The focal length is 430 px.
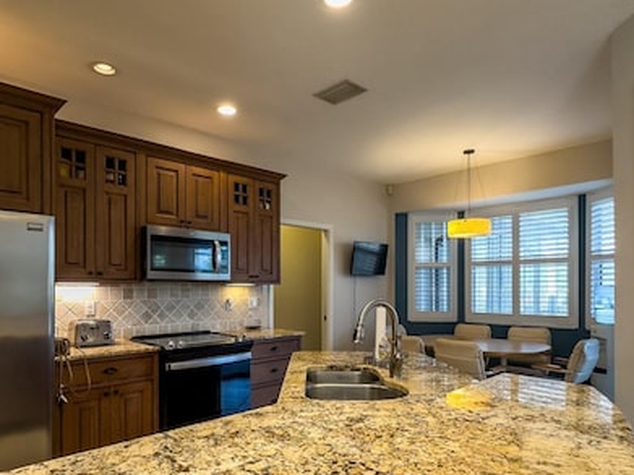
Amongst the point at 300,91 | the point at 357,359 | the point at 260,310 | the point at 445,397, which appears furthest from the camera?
the point at 260,310

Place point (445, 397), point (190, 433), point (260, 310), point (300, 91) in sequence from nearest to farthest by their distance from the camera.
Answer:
point (190, 433), point (445, 397), point (300, 91), point (260, 310)

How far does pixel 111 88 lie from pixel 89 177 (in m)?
0.67

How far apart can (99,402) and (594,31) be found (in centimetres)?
373

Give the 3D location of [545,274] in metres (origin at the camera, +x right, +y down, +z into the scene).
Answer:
(2.80, 0.50, 5.39)

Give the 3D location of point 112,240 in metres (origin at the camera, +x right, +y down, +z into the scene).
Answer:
(-1.55, 0.04, 3.16)

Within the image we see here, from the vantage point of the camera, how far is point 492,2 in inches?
93.1

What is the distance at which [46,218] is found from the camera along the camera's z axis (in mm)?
2411

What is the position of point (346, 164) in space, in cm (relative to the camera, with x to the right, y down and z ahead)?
(32, -82, 521)

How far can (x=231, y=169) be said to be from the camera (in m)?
4.00

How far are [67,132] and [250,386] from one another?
239 centimetres

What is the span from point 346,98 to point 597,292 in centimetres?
377

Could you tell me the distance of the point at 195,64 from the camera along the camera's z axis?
2.89 metres

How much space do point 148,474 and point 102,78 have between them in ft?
9.67

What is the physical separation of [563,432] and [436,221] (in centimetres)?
506

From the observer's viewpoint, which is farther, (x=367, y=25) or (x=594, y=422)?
(x=367, y=25)

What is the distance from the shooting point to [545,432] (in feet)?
3.86

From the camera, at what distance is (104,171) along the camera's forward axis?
125 inches

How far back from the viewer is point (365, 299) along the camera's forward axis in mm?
5712

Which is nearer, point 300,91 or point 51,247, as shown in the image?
point 51,247

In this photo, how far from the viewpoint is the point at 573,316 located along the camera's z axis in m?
5.08

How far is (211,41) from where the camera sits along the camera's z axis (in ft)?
8.69

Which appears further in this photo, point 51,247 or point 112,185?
point 112,185
